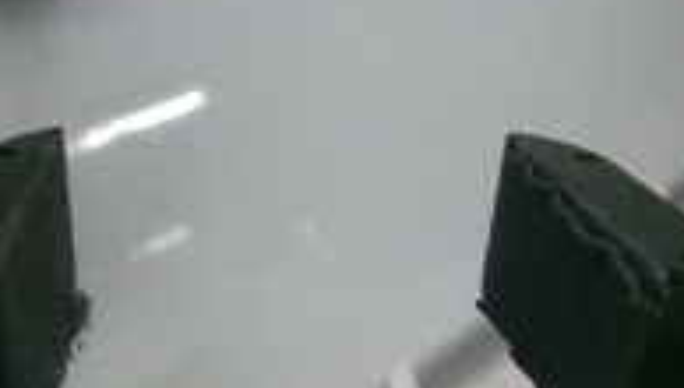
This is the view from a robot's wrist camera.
> Tell me the distance between the camera and the point at x=357, y=287.
The camera is 25.1 cm from the point at x=357, y=287.
> What's the distance from my viewpoint to the point at x=424, y=386?
Estimated at 29.9 cm.
> What distance is the point at x=329, y=365 from the camera at?
Its depth is about 24.3 cm.
> Identify whichever of the point at x=502, y=368 and the point at x=297, y=358 lies farther from the camera.
The more distant is the point at x=502, y=368.
> Of the point at x=414, y=223 and the point at x=484, y=343, which one is farther from the camera?
The point at x=484, y=343 is the more distant one.
> Quick check: how far is the point at x=414, y=223 from the point at x=424, y=386?
They're about 7.2 cm apart.
